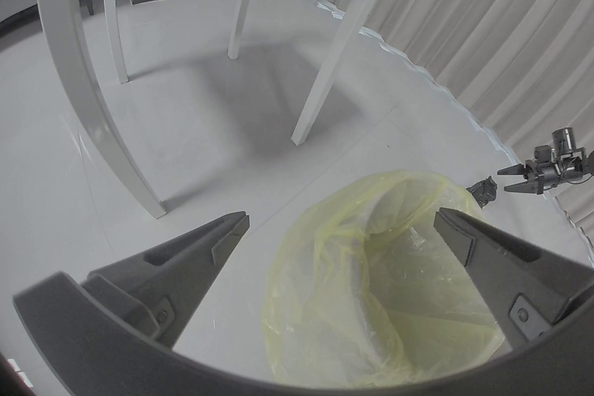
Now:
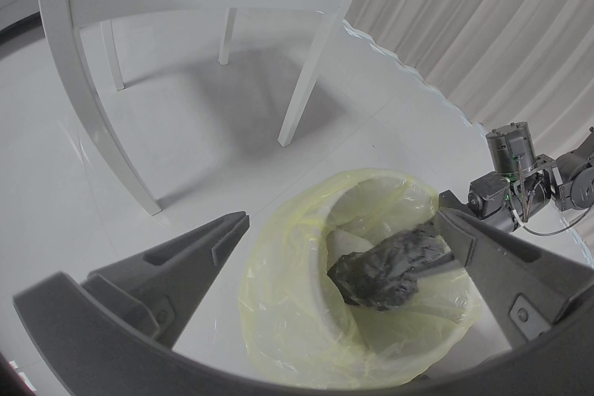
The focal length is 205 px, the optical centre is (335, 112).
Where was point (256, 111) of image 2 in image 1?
[267, 108]
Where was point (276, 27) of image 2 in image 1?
[285, 23]
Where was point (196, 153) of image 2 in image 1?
[204, 151]
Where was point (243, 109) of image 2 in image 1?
[254, 105]
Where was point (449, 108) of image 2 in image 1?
[459, 109]
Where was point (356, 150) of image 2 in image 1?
[371, 150]
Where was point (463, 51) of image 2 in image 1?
[475, 51]
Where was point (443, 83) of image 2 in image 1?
[453, 83]
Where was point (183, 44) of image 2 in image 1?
[191, 37]
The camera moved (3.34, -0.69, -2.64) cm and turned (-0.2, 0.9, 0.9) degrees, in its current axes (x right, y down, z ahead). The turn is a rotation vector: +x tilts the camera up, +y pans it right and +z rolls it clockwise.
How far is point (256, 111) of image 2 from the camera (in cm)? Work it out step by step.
In image 1: (267, 108)
Lens distortion: small
Corrected for the turn = (267, 108) rotated by (0.2, -0.9, -0.9) degrees = (263, 108)
Shift in x = 263 - 256 = 7 px, too small to triangulate
Estimated depth ≈ 55.8 cm
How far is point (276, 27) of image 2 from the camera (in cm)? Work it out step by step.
In image 1: (285, 23)
Lens distortion: too large to triangulate
Estimated depth ≈ 99.0 cm
